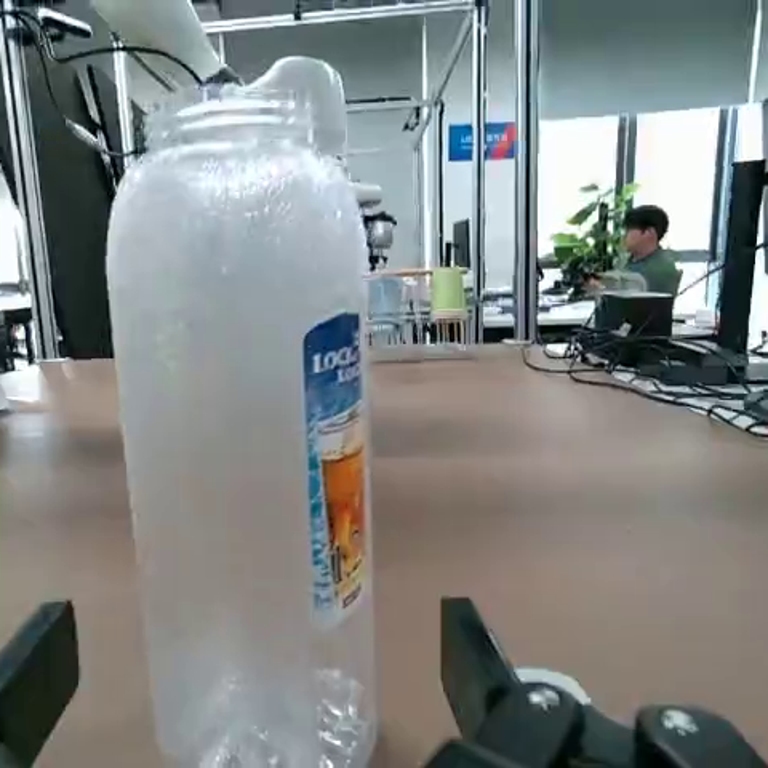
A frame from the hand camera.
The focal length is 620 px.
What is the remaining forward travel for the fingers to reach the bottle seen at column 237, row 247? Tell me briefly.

Around 3.5 centimeters to go.

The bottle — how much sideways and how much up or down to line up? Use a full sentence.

Move the gripper 0.9 centimeters to the left and 9.2 centimeters up.

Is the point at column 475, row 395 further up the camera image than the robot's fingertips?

Yes.

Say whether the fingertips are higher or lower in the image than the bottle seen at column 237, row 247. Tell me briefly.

The fingertips are lower in the image.

